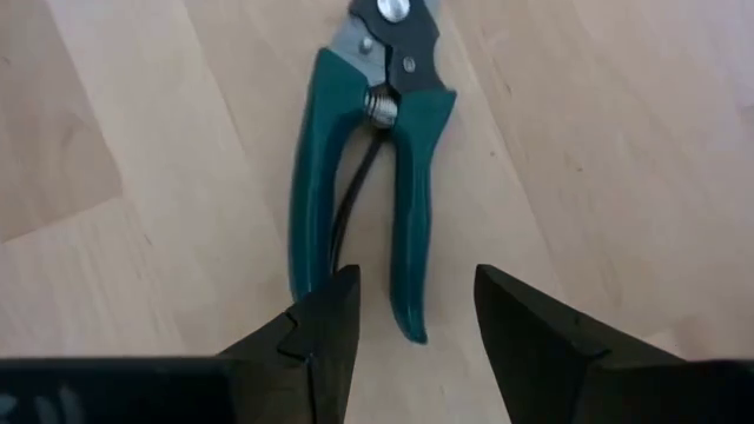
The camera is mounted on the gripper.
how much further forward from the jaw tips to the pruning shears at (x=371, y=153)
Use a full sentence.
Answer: Projected onto the approach axis, the distance from the fingertips to the pruning shears at (x=371, y=153) comes to 5.0 cm.
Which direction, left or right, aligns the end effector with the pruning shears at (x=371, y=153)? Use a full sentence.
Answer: Relative to the gripper, the pruning shears at (x=371, y=153) are on the left.
